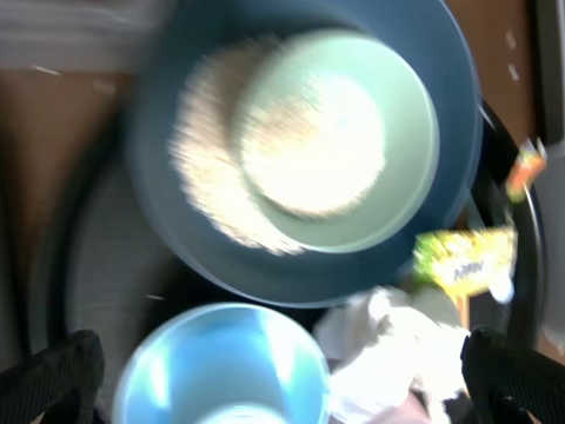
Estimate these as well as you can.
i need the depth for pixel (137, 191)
Roughly 0.238 m from the viewpoint.
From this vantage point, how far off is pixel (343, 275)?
0.253 m from the camera.
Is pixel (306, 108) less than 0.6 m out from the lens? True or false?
true
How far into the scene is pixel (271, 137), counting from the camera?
Looks like 0.246 m.
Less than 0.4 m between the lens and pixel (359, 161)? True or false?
true
